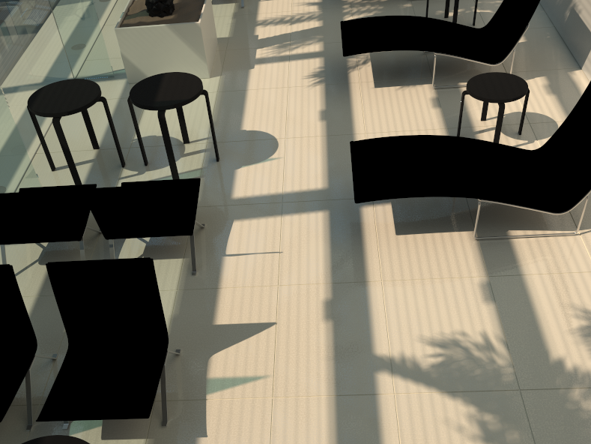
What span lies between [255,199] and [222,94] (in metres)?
2.20

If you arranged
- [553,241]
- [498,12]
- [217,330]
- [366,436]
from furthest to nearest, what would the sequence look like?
[498,12] > [553,241] > [217,330] > [366,436]

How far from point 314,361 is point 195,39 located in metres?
4.80

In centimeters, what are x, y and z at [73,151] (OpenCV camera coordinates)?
(-236, -73, 716)

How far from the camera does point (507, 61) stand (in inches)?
316

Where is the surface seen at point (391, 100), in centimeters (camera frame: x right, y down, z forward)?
(104, -128, 750)

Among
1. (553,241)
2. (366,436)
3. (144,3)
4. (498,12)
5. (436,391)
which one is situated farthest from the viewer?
(144,3)

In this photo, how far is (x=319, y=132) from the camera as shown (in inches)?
279

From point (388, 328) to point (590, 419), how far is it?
1473 millimetres

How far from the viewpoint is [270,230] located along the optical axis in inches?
228

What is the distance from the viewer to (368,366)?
14.6 ft

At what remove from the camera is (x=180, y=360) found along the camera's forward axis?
463 centimetres

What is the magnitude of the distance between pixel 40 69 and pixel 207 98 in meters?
2.34

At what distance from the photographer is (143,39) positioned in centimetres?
803

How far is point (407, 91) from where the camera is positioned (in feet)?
25.0

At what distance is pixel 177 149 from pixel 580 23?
188 inches

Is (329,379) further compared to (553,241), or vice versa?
(553,241)

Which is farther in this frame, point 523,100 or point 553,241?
point 523,100

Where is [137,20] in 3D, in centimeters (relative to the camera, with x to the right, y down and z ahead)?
(-186, -231, 821)

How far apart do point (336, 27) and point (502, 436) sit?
21.5ft

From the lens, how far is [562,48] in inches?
323

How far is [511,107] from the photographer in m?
7.18

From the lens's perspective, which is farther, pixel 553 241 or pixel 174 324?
pixel 553 241
